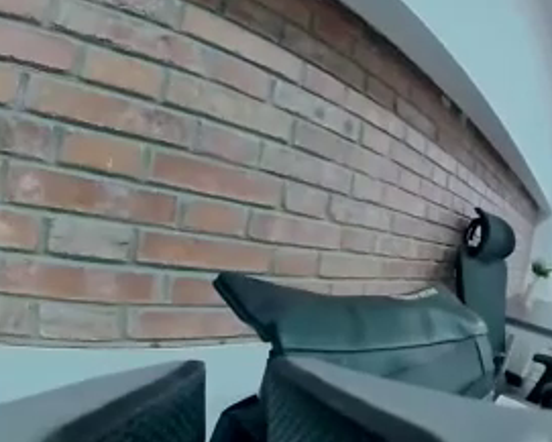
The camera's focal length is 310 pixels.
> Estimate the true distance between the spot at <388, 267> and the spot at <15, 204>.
795 mm.
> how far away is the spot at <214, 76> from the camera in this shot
440 mm.
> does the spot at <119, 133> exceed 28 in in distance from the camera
No.
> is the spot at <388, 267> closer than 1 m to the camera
Yes.
